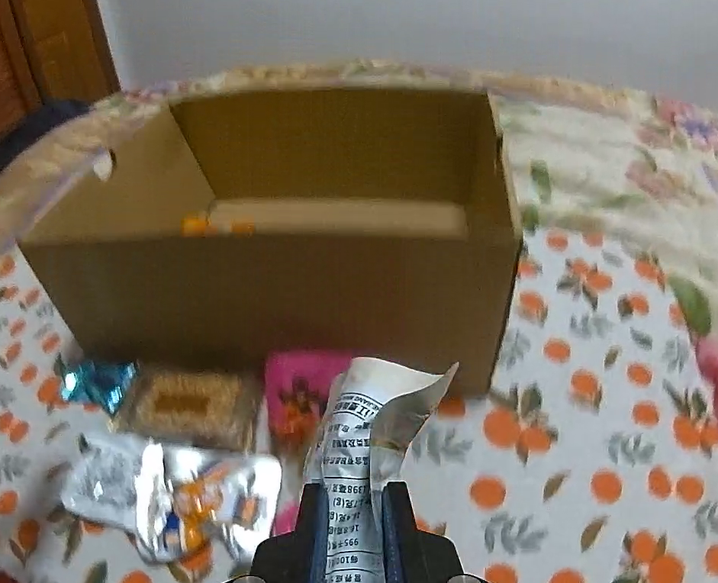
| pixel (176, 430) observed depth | 26.2 cm |
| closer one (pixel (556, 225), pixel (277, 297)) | Pixel (277, 297) |
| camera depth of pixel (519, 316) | 34.4 cm |
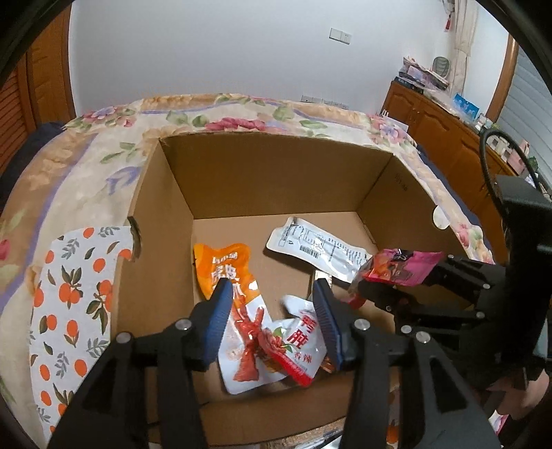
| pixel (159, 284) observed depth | 13.8 cm |
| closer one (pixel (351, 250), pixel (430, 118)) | Pixel (351, 250) |
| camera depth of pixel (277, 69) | 118.4 cm |
